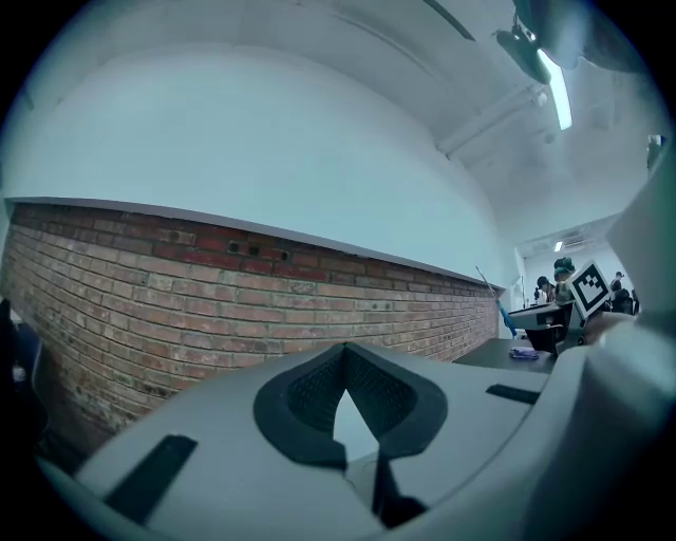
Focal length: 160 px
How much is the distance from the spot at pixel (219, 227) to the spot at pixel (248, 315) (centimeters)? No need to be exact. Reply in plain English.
The spot at pixel (248, 315) lies at a distance from the spot at pixel (219, 227) of about 36 centimeters.
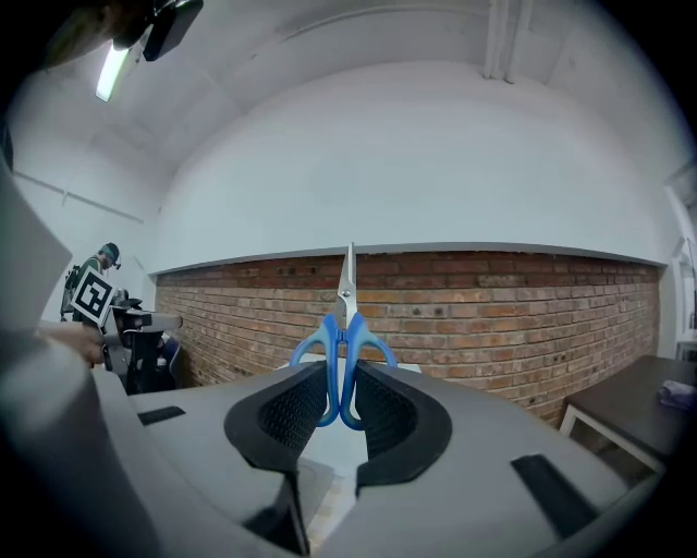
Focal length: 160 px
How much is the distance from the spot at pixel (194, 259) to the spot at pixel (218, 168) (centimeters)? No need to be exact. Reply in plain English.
The spot at pixel (218, 168) lies at a distance from the spot at pixel (194, 259) of about 84 centimeters.
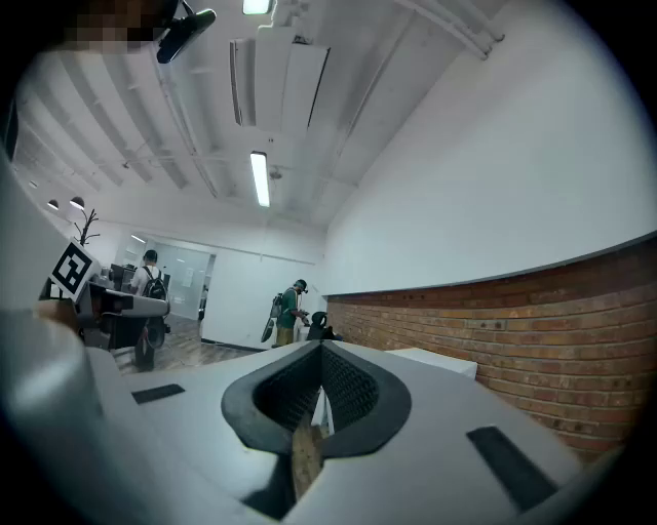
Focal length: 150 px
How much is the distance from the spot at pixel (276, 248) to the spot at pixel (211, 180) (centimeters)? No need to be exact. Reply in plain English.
The spot at pixel (211, 180) lies at a distance from the spot at pixel (276, 248) of about 230 centimeters.
